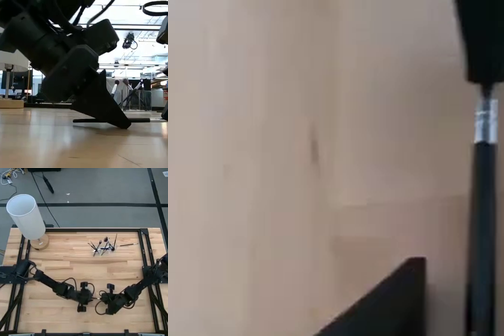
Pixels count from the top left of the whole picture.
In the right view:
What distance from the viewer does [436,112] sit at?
0.393 feet

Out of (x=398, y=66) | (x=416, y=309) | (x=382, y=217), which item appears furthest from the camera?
(x=398, y=66)

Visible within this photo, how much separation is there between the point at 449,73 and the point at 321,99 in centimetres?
3.5

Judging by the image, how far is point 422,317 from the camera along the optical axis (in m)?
0.089

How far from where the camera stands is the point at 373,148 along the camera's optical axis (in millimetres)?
119

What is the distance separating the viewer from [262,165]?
0.420ft

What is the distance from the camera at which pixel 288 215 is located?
116mm

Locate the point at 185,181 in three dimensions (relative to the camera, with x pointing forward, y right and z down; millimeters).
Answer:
(132, -36, 4)

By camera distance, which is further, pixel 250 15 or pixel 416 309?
pixel 250 15

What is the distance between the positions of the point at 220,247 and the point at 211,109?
0.042 meters

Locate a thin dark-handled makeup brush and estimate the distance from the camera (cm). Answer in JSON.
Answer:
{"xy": [480, 224], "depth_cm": 9.7}

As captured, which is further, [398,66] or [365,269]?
[398,66]

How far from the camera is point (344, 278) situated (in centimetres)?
10.3

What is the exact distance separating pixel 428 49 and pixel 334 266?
0.066 meters

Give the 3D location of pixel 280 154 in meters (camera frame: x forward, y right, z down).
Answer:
(0.128, -0.013, -0.003)

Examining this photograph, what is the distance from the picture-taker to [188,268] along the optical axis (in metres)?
0.118

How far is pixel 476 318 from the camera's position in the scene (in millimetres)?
87

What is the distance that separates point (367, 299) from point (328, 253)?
0.085 ft
